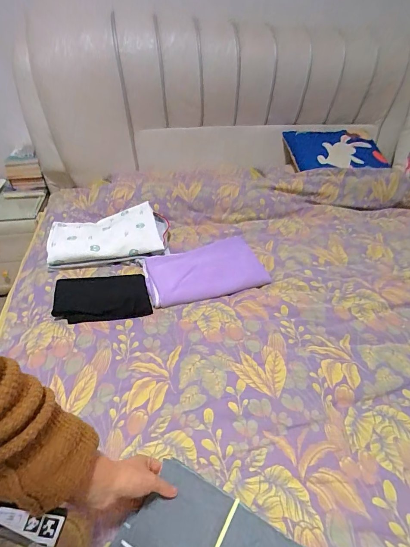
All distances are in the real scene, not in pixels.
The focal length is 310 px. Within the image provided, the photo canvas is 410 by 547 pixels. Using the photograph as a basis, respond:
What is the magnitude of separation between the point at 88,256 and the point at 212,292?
1.207ft

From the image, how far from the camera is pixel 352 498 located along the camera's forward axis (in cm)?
46.0

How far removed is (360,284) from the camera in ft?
2.724

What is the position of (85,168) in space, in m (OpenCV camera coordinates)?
(-0.510, -0.450, 1.333)

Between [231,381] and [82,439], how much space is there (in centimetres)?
33.1

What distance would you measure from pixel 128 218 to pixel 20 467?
82.4 cm

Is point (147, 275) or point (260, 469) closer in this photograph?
point (260, 469)

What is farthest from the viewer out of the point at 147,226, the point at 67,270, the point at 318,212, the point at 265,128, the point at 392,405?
the point at 265,128

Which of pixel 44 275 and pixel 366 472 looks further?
pixel 44 275

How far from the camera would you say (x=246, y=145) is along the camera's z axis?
1.453 m

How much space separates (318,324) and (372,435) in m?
0.259

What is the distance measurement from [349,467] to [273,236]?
0.690 m

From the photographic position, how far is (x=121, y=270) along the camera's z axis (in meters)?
0.914

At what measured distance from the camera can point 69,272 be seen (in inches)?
34.56

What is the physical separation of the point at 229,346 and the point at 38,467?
1.453 ft

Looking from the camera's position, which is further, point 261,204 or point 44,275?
point 261,204

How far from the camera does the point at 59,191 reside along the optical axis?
1.391 m

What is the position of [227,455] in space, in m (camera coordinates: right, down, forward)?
(0.036, 0.294, 0.504)

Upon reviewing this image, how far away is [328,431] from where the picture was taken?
0.536 meters

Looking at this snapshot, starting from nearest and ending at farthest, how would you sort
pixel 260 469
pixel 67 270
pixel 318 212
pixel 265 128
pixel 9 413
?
pixel 9 413 → pixel 260 469 → pixel 67 270 → pixel 318 212 → pixel 265 128

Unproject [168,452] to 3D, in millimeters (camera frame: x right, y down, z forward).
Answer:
(-60, 294, 513)

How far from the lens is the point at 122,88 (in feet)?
4.155

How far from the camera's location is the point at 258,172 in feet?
4.577
